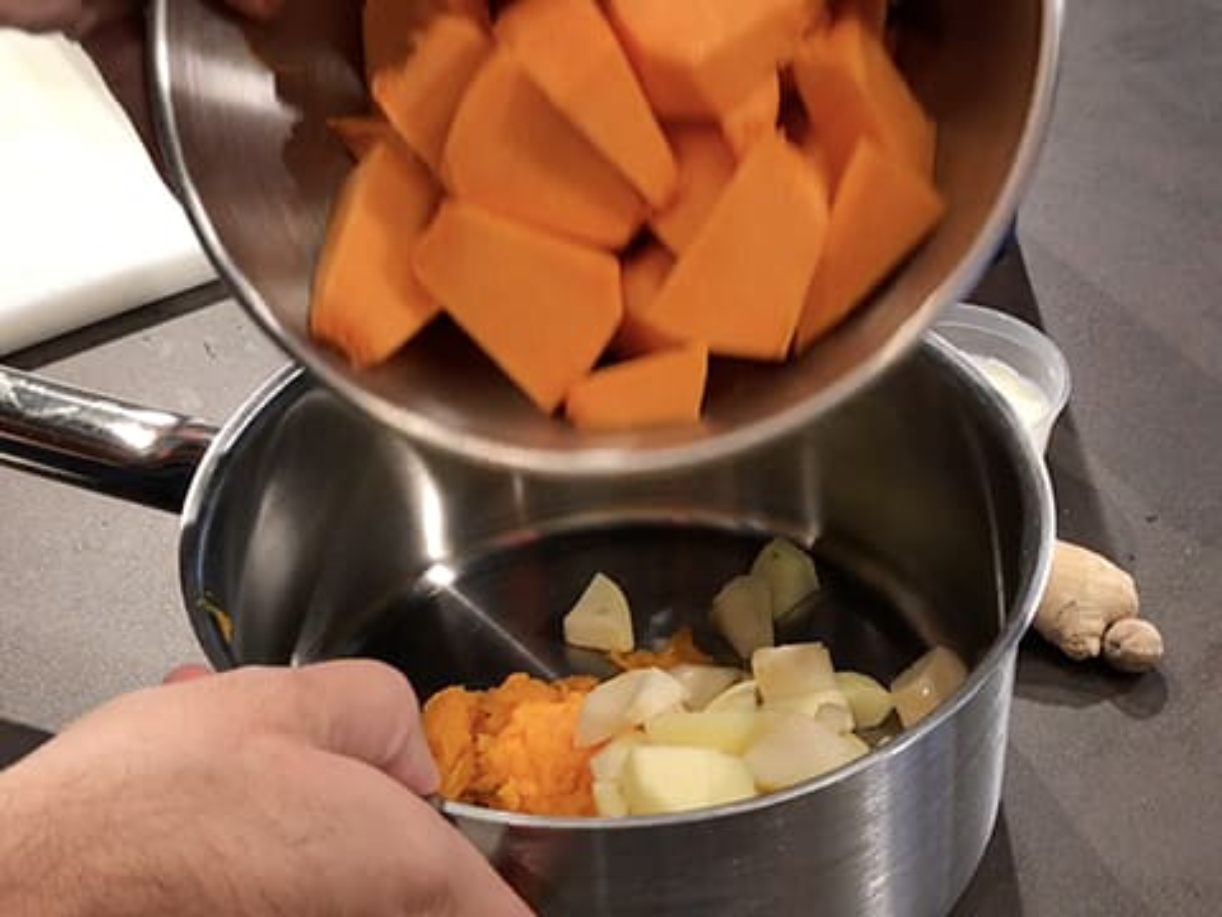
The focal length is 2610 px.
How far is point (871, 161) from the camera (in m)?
0.496
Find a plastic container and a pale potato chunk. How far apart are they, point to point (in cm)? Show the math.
Plastic container: at (1011, 362), depth ~ 69.3 cm
Pale potato chunk: at (683, 780), depth ~ 55.5 cm
Offset across the image ~ 13.1 cm
Depth offset = 69.3 - 55.5 = 13.8 cm
Straight-line distance = sqrt(offset across the image**2 + depth offset**2) = sqrt(13.1**2 + 13.8**2) = 19.0 cm
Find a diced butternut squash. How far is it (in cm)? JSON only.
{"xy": [749, 258], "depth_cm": 49.5}
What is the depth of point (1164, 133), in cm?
80.9
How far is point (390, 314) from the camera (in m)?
0.510
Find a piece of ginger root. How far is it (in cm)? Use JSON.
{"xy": [1095, 612], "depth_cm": 61.0}
